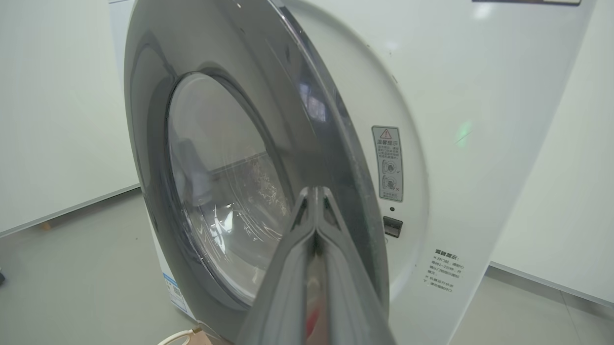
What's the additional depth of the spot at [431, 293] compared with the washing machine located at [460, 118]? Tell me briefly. It's 50 millimetres farther away.
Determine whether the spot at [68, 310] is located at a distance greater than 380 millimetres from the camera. yes
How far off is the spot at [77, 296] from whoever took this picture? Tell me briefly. Its depth is about 588 millimetres.
